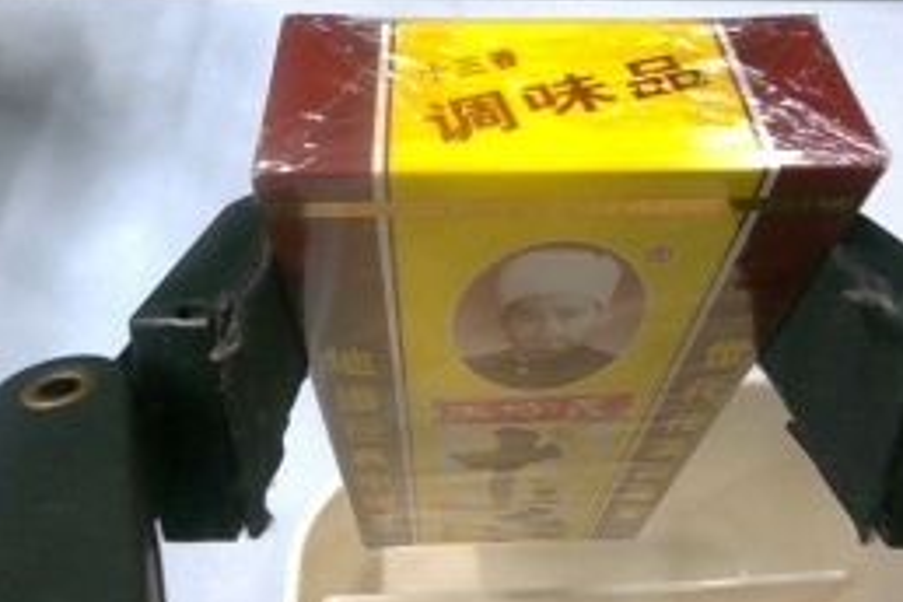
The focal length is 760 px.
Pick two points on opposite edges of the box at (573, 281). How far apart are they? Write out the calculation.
Physical size ≈ 5.2 cm
Edges: (284, 279), (805, 283)
Apparent size = sqrt((805 - 284)^2 + (283 - 279)^2) = 521 px
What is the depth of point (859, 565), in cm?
17.1
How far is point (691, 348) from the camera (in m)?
0.09
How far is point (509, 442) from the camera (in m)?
0.11
